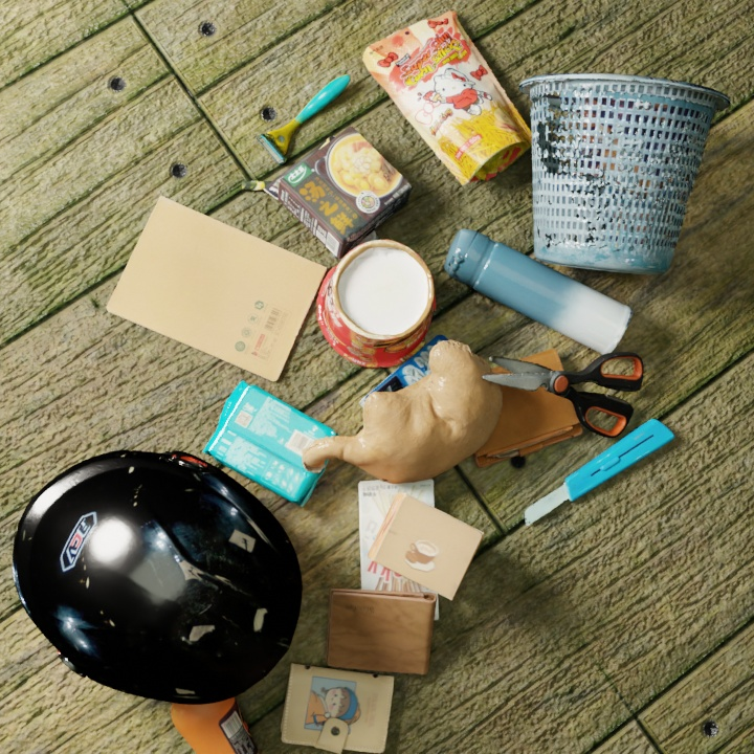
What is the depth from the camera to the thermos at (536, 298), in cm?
110.5
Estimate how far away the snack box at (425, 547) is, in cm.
101.2
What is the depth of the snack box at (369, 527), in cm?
107.0
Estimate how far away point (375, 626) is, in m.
1.028
